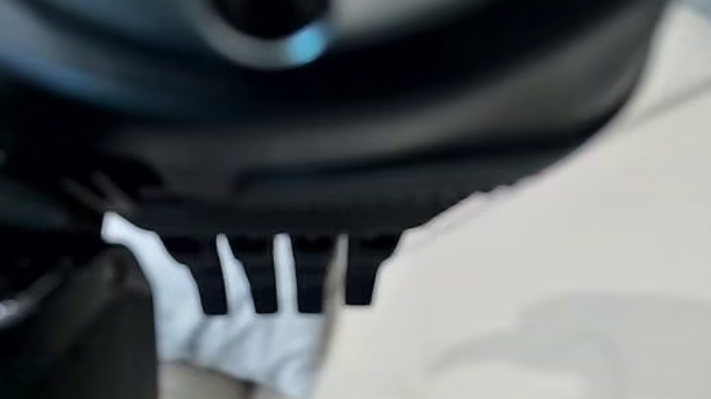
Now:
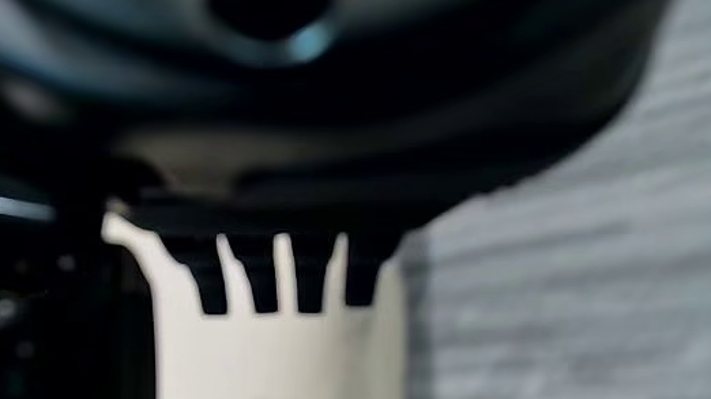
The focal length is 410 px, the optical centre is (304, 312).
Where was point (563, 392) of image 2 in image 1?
out of view
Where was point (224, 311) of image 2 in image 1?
on the gripper
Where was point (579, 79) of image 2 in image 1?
on the gripper
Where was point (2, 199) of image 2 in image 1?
moved
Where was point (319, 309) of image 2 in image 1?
on the gripper
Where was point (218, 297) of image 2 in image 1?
on the gripper
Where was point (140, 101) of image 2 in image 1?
on the gripper
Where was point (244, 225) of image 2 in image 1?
on the gripper
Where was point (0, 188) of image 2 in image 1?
on the gripper
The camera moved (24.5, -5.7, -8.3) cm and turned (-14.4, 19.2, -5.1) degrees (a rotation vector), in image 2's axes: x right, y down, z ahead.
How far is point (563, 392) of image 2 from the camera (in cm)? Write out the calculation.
In image 1: out of view, so can't triangulate
Depth by eye: about 56.6 cm
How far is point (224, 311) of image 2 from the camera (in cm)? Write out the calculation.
In image 1: it moves with the camera, so can't triangulate
Depth by eye: about 14.9 cm
